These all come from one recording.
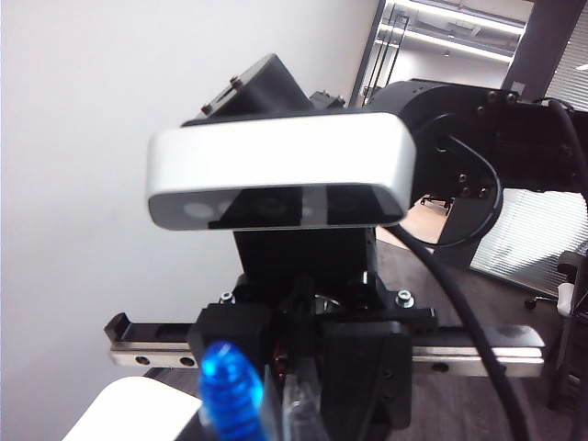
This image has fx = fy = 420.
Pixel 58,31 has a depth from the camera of 65.8 cm.
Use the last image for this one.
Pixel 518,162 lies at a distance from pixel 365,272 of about 11.9 cm.
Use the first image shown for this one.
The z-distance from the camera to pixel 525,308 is 272.0 cm.
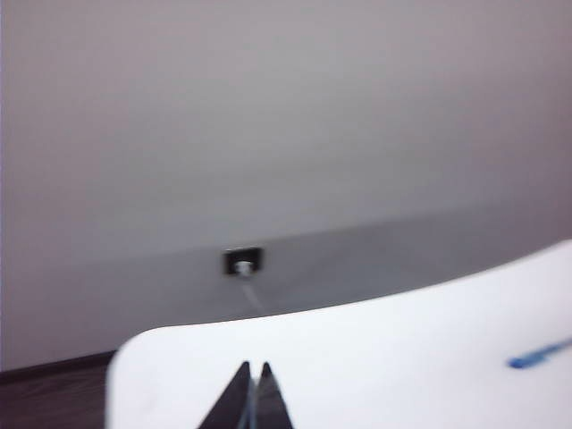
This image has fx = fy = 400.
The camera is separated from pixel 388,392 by 45.1 cm.
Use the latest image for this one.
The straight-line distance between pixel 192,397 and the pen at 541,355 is 41.6 cm.
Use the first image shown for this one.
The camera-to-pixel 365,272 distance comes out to 17.1 cm.
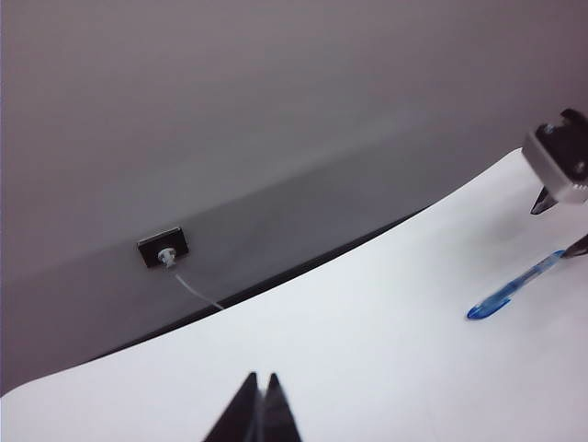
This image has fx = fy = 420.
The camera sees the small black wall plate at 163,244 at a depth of 81.7 cm.
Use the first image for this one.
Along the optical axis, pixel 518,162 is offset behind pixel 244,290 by 4.6 cm.
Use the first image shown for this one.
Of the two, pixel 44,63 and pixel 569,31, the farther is pixel 569,31.
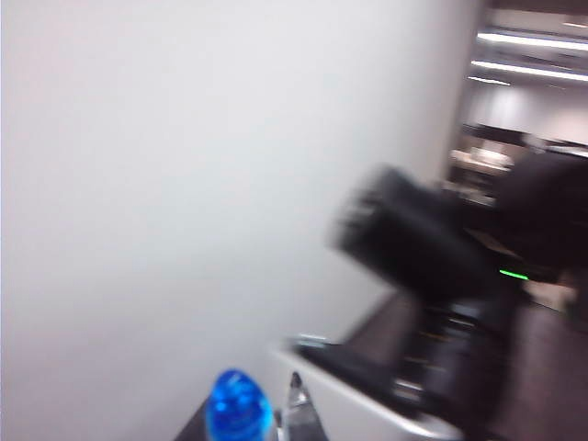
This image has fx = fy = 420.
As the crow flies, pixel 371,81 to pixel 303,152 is 36.6 cm.
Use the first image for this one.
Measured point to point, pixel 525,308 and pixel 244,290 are 298.7 cm apart.
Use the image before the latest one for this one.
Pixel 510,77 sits 98.2 cm from the camera.
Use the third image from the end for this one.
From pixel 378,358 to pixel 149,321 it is 72.8 cm.
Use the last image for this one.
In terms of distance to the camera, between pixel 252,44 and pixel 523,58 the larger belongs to pixel 523,58.
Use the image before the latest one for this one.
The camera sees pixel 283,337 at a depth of 40.4 cm.
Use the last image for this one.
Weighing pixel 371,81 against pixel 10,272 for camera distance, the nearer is pixel 10,272.
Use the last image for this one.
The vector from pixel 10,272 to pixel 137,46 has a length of 37.2 cm.
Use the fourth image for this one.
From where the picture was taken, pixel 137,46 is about 63.8 cm away.
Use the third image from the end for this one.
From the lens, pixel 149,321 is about 103.0 cm away.
